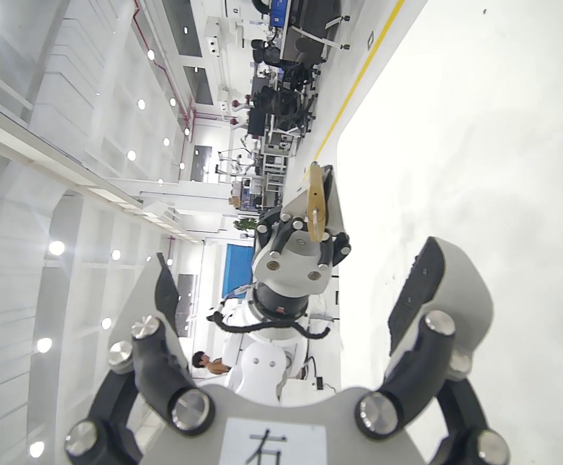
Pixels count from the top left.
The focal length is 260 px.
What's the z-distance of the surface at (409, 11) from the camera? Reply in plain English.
That's 154.4 cm.

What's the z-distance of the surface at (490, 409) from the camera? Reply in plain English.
That's 19.7 cm.

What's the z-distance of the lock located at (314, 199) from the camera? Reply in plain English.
That's 17.1 cm.

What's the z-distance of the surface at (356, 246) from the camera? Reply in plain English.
That's 49.6 cm.

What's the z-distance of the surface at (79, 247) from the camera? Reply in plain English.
That's 338.5 cm.

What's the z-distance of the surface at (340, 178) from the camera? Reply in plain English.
That's 59.6 cm.

